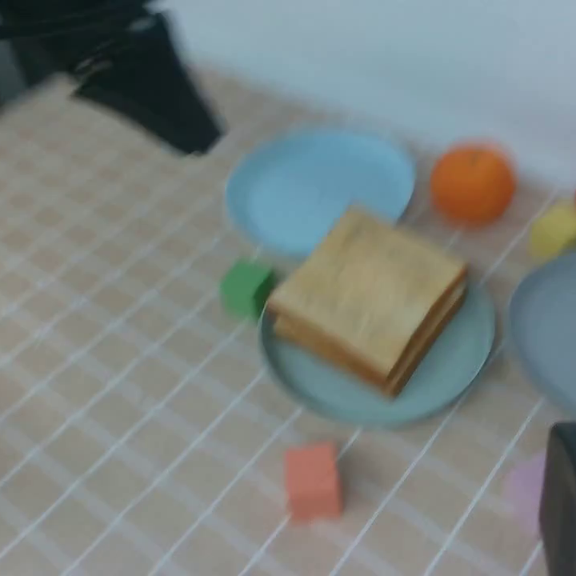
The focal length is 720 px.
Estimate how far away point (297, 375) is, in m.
0.576
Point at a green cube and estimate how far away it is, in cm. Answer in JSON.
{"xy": [250, 278], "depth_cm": 61.0}
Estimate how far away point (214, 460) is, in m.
0.533
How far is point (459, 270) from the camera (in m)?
0.568
